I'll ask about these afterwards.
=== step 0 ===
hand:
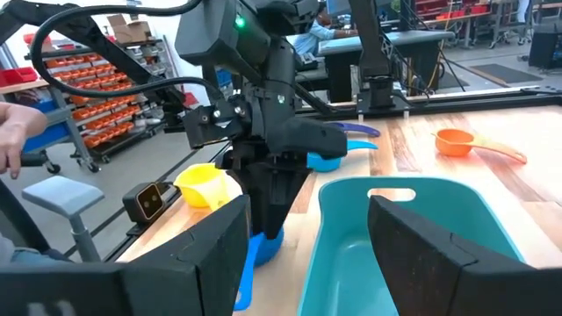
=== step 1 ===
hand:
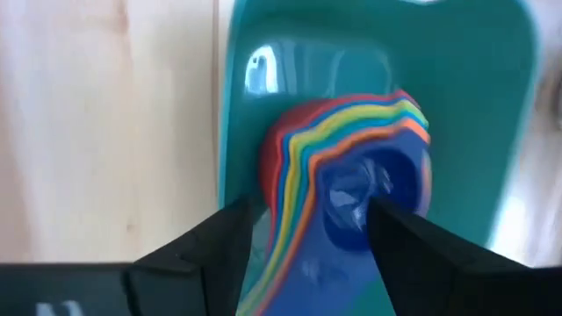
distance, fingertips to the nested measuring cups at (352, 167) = 2.2 centimeters
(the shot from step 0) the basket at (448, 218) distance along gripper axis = 14.6 centimeters
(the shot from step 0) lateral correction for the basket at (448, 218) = right
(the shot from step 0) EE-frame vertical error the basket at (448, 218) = down: 9.8 centimeters
